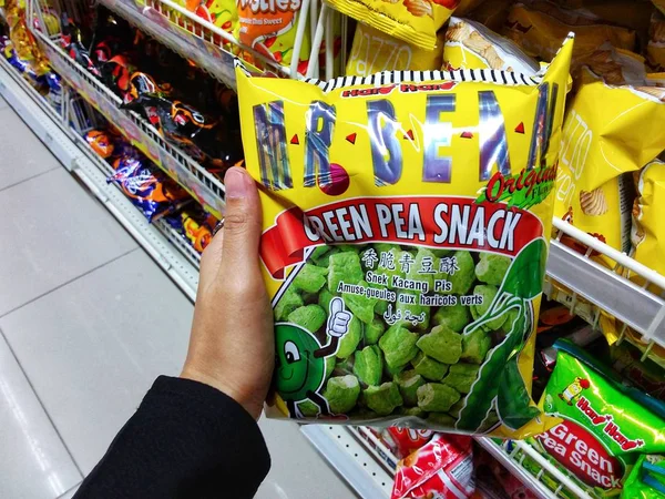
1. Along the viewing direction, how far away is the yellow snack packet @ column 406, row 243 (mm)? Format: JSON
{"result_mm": 415}
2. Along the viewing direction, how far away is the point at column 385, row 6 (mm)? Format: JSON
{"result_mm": 446}
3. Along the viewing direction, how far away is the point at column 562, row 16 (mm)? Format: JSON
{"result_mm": 471}
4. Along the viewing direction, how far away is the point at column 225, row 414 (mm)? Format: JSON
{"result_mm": 442}
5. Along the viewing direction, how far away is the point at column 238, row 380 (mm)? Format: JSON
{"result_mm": 455}
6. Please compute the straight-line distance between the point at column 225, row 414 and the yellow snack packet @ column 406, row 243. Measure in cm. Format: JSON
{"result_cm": 14.2}
